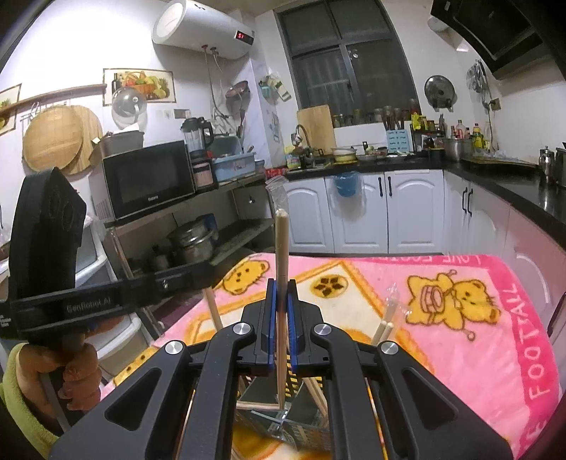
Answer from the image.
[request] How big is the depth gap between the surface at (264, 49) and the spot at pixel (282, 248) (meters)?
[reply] About 1.55 m.
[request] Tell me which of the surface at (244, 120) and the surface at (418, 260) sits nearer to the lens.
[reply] The surface at (418, 260).
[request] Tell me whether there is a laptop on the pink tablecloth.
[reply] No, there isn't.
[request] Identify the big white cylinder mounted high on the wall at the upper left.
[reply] It is a water heater.
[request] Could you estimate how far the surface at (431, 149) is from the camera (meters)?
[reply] About 1.23 m.
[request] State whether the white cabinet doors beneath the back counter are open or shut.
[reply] Shut.
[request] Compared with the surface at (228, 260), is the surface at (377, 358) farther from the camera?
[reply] No.
